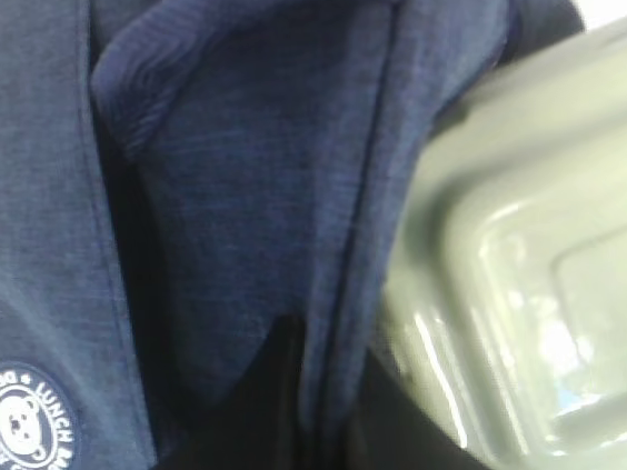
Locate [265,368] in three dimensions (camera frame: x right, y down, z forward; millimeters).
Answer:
(-8, 23, 94)

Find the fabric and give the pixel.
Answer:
(228, 186)

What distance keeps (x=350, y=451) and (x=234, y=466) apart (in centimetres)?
1.5

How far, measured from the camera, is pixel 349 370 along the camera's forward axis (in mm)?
92

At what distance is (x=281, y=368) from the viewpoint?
0.09 m

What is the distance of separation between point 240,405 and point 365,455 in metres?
0.02

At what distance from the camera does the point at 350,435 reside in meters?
0.08

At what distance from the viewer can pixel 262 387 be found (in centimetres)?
8.8

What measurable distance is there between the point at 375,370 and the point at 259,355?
21mm

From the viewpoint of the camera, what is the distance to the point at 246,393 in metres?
0.09

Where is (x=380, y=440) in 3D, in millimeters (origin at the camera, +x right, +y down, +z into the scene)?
(9, 27, 74)

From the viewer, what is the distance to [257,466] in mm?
67

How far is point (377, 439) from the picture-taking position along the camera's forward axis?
0.07 meters

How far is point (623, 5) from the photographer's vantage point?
0.40 metres
